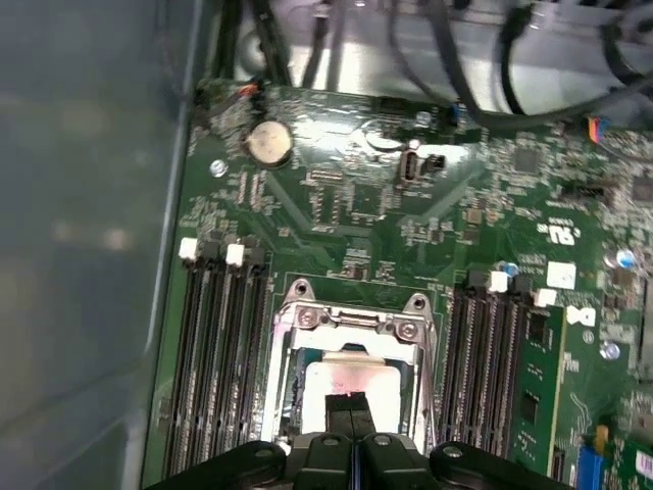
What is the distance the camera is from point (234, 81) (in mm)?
196

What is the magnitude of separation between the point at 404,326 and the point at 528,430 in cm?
6.7

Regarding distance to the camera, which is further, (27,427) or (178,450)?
(178,450)

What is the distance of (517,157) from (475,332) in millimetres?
86

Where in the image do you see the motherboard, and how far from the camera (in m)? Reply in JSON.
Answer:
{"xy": [337, 203], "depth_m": 0.193}

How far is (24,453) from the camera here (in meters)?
0.111

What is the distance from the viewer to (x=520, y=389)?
180 millimetres

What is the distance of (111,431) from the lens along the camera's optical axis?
6.27 inches

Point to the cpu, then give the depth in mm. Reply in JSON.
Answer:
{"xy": [343, 376], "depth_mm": 180}

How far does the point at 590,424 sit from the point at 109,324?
0.215 metres

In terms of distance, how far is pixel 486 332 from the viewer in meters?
0.186

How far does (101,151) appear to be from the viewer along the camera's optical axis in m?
0.130

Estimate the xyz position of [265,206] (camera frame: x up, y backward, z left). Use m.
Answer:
(0.020, -0.193, 0.028)

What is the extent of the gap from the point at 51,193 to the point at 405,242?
0.140 metres

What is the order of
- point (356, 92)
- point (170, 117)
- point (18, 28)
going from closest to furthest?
1. point (18, 28)
2. point (170, 117)
3. point (356, 92)

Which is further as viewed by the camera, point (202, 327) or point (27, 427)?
point (202, 327)

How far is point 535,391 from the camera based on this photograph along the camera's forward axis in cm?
16.9

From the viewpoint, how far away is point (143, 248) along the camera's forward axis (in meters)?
0.167

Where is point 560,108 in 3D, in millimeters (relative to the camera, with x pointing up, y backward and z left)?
(66, -188, -111)
